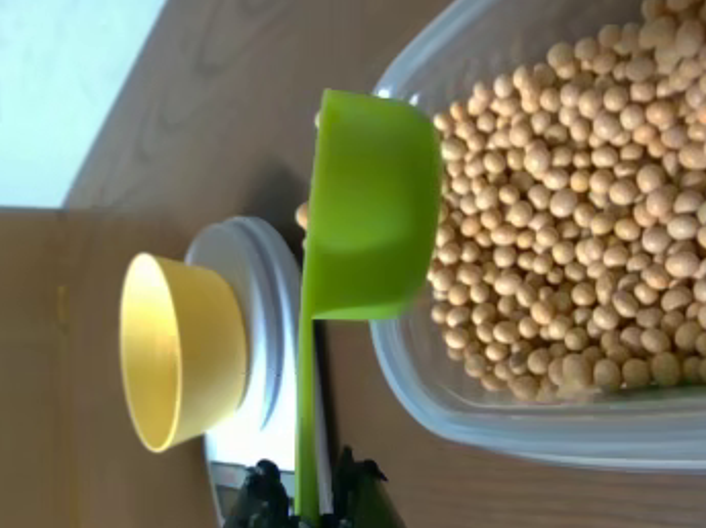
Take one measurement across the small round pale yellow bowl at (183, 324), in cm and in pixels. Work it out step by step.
Real size ~ 9.9 cm
Edge pixels: (184, 265), (184, 441)
Size in pixels = 441 - 265 = 176 px
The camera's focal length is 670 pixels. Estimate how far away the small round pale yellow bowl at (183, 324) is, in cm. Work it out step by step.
Distance = focal length * real size / size in pixels = 670 * 9.9 / 176 = 37.7 cm
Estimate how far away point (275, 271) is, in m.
0.384
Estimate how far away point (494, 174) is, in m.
0.193
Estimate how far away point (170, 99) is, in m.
0.622
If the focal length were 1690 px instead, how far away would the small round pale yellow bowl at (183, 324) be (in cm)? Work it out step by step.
Distance = focal length * real size / size in pixels = 1690 * 9.9 / 176 = 95.1 cm
